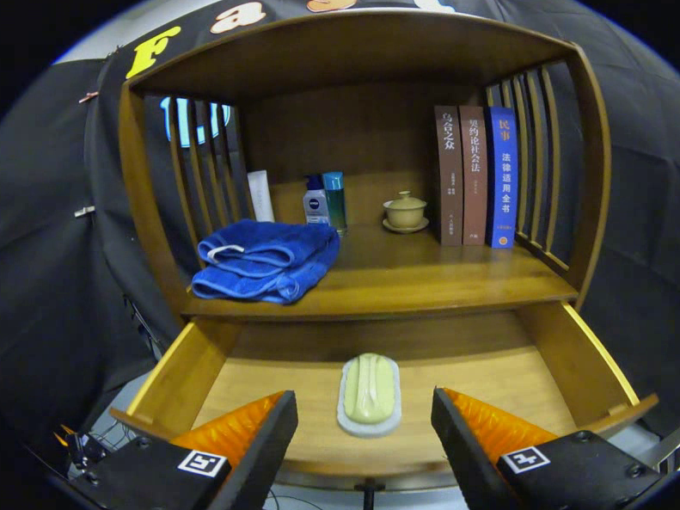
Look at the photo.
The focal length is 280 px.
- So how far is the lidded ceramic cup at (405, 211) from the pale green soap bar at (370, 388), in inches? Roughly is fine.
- 14in.
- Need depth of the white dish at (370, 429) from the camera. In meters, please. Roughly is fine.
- 0.24m.
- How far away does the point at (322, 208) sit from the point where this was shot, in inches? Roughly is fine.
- 22in.
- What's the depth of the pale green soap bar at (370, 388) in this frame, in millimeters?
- 268mm.
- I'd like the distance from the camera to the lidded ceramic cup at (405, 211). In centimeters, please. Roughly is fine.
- 50cm.
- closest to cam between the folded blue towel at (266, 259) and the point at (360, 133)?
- The folded blue towel at (266, 259).
